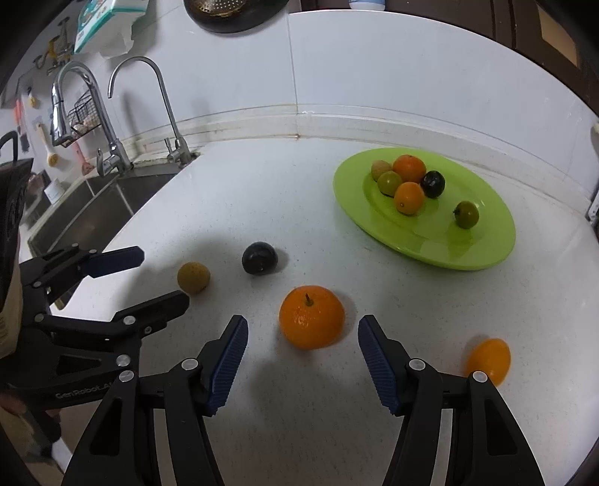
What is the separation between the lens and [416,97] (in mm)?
272

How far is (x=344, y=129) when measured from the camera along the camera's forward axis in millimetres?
348

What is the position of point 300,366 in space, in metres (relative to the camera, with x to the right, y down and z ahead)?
(-0.002, 0.069, 0.134)

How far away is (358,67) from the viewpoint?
0.870 ft

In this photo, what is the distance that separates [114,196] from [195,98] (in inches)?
14.21

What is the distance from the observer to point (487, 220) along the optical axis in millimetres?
193

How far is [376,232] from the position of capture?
0.180m

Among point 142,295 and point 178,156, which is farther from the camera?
point 178,156

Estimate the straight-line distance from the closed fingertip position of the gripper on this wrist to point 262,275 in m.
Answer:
0.068

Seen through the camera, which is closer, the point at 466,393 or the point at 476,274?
the point at 466,393

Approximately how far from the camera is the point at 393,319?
0.491 feet

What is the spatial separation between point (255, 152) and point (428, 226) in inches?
11.61

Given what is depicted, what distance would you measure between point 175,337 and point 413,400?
16.4cm

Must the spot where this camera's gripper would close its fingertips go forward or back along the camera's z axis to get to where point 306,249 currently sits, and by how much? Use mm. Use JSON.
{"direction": "forward", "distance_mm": 71}

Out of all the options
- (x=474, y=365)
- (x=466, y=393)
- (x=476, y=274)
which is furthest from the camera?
(x=476, y=274)

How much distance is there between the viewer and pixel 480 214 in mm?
203

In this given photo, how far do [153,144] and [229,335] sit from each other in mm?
636

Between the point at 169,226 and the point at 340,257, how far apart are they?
20.2 centimetres

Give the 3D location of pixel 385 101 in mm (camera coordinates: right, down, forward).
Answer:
(136, -255, 298)

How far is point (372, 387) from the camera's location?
0.121 metres

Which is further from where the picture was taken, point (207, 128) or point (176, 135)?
point (207, 128)

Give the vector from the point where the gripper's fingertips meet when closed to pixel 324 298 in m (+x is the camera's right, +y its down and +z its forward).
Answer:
(0.011, -0.013, 0.001)

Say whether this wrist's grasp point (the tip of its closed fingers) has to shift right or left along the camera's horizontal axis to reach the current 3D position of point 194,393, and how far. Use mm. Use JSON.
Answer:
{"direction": "left", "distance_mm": 38}

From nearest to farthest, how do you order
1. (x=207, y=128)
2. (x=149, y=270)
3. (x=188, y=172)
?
(x=149, y=270) → (x=188, y=172) → (x=207, y=128)

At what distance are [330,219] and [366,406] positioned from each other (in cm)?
16.7

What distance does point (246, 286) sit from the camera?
17.9 cm

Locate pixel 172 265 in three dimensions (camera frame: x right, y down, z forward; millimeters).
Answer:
(-128, 8, 201)
